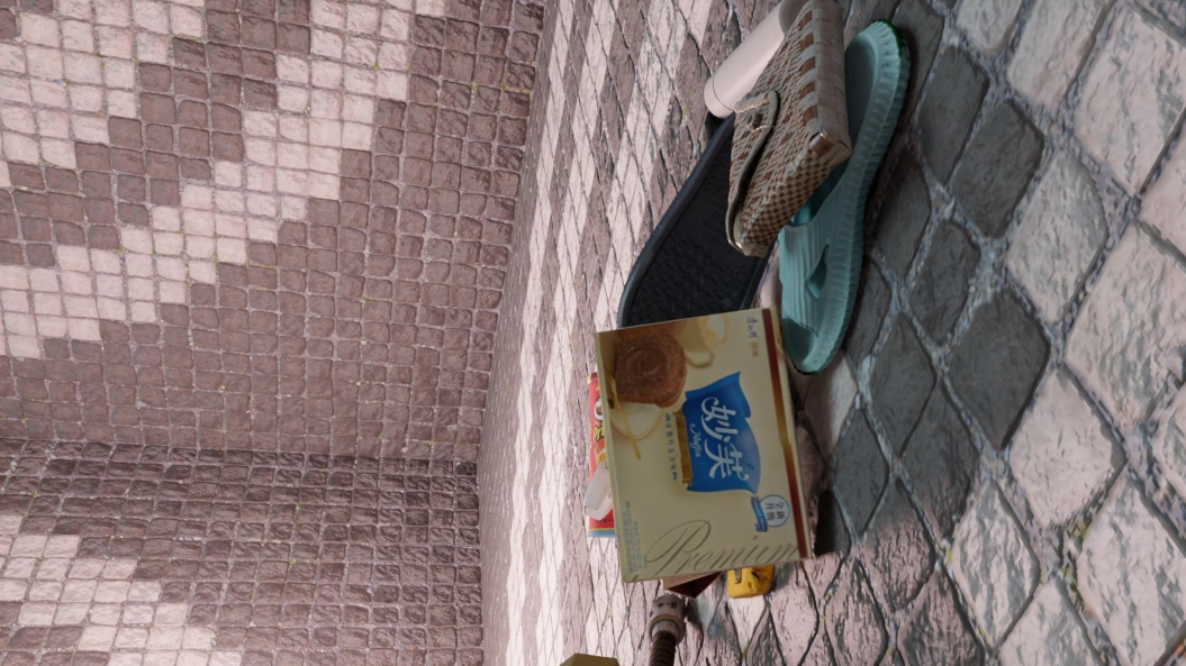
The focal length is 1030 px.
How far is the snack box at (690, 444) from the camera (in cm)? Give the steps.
Edge pixels: (683, 318), (719, 572)
Physical span parallel to the image plane ≈ 20.8 cm
Apparent span = √((719 − 683)² + (572 − 318)²) = 257 px
Distance = focal length × physical span / apparent span = 1030 × 20.8 / 257 = 83.4 cm
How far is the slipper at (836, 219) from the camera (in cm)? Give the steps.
Edge pixels: (879, 20), (794, 368)
Physical span parallel to the image plane ≈ 27.8 cm
Apparent span = √((879 − 794)² + (368 − 20)²) = 358 px
Distance = focal length × physical span / apparent span = 1030 × 27.8 / 358 = 80.0 cm
